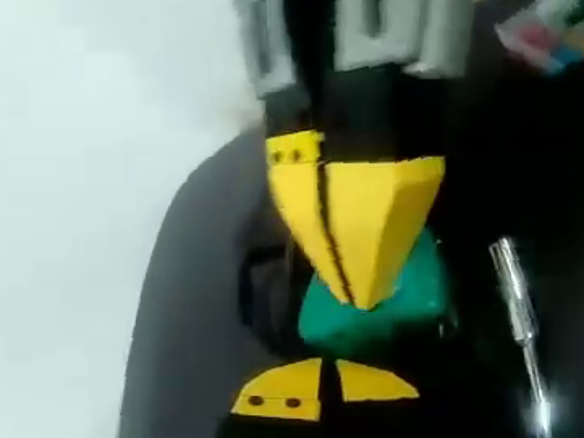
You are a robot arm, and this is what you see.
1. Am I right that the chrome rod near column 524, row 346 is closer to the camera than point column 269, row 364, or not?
yes
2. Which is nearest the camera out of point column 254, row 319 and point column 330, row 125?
point column 330, row 125
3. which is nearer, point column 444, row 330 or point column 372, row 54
point column 372, row 54
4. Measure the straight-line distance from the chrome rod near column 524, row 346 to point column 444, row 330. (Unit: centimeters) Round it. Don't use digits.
three centimetres
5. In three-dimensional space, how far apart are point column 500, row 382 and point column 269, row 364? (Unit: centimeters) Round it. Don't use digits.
eleven centimetres
